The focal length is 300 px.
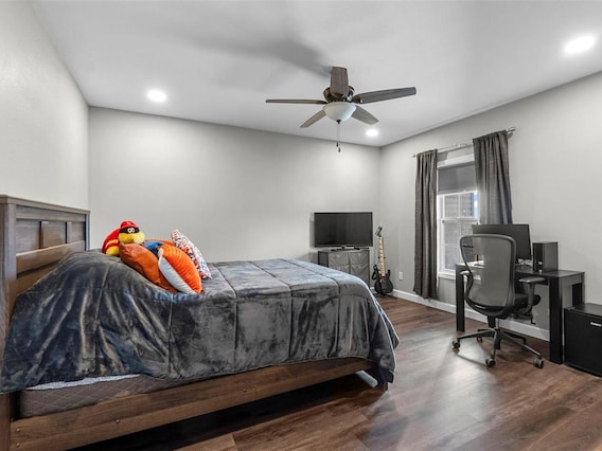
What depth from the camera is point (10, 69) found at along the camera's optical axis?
1762mm

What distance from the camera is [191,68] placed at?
2.83 m

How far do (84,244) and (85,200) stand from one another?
2.33 feet

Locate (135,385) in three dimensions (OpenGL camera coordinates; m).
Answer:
(-0.90, -0.88, -1.70)

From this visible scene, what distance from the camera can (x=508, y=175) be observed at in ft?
11.4

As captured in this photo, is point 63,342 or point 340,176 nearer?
point 63,342

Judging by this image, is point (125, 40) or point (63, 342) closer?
point (63, 342)

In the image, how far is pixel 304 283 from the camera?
221 cm

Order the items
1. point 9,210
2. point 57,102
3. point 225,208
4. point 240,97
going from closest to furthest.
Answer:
point 9,210 → point 57,102 → point 240,97 → point 225,208

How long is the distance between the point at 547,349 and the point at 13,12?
4.90 metres

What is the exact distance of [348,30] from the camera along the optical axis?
224 centimetres

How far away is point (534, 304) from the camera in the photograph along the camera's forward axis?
283 cm

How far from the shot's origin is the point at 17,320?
4.89 ft

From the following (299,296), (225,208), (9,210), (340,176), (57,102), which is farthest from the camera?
(340,176)

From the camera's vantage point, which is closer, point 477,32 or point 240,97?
point 477,32

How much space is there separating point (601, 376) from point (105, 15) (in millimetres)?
4664

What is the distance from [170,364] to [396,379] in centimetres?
174

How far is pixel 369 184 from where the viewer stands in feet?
18.0

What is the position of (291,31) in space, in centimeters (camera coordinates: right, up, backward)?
(-6, 145, -227)

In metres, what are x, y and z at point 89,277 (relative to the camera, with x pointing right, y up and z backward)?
(-1.11, -0.28, -1.64)

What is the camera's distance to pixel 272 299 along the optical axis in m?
2.03

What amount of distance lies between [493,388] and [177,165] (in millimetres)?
4144

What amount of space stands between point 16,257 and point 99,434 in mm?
998
